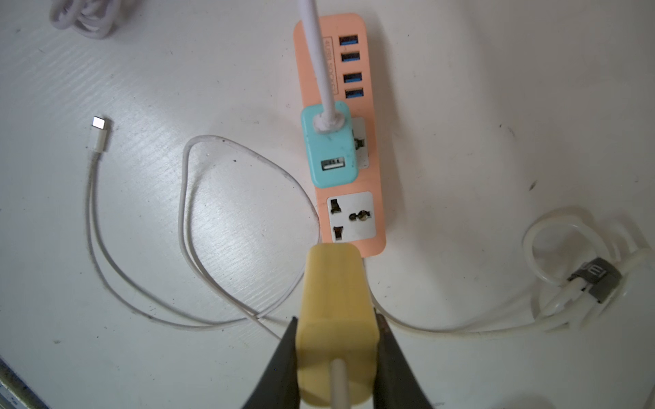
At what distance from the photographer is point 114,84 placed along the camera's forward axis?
17.1cm

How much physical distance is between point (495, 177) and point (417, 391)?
20.2 centimetres

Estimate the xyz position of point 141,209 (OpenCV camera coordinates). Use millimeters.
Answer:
(-158, 7, 188)

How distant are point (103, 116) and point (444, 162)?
0.276 metres

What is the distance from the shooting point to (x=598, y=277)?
18.1 centimetres

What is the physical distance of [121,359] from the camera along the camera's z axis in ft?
0.688

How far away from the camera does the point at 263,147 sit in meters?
0.187

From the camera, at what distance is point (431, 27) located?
0.596ft

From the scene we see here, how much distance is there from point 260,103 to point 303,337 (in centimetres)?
16.4

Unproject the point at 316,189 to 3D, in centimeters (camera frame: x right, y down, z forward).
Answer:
(-1.2, -0.7, 16.7)

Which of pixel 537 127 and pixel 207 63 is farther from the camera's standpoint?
pixel 537 127

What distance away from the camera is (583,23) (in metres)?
0.192

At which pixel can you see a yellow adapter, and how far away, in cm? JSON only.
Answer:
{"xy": [335, 283], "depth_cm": 8.5}

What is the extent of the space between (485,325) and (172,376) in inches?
12.20

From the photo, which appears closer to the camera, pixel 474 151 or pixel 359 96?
pixel 359 96

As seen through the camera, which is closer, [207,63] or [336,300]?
[336,300]

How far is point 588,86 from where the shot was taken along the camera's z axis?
0.201 m

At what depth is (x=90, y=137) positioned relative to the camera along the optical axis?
0.576 ft
